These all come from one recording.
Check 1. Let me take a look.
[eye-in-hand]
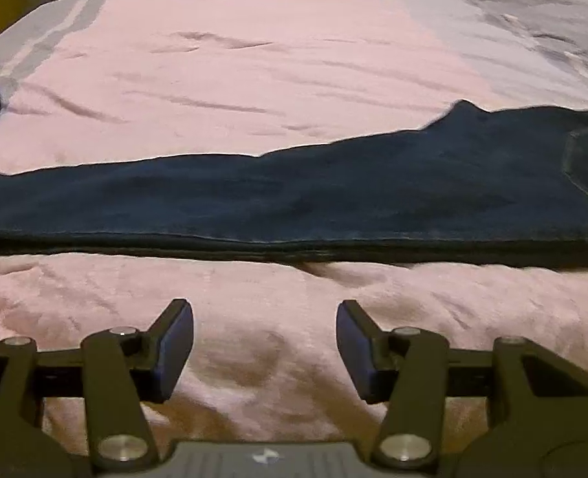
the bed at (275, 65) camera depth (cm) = 80.0
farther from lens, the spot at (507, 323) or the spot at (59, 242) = spot at (59, 242)
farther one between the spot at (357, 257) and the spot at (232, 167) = spot at (232, 167)
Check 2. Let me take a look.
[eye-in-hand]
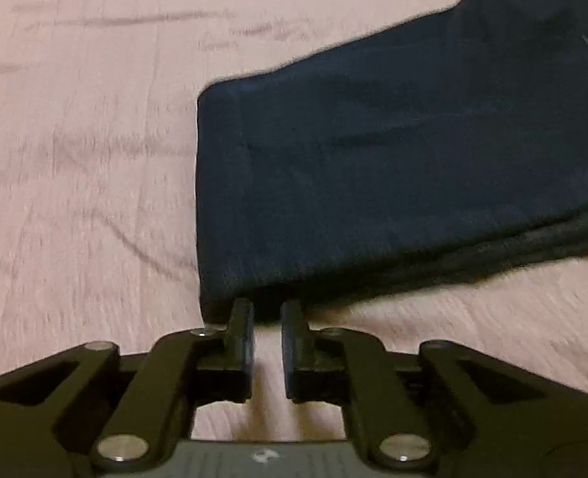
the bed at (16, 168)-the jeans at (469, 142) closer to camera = jeans
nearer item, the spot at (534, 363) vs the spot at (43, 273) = spot at (534, 363)
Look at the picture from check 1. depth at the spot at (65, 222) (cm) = 40.4
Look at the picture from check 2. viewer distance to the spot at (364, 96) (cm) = 27.2
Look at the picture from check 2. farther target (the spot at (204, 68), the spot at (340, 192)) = spot at (204, 68)
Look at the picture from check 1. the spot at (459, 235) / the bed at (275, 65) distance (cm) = 54.4
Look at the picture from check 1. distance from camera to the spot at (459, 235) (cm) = 37.6
